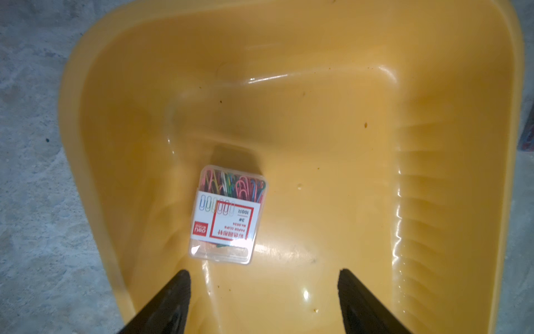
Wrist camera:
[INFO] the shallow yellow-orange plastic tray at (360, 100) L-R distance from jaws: 8.9 centimetres right
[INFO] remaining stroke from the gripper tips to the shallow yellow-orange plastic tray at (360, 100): 11.9 centimetres
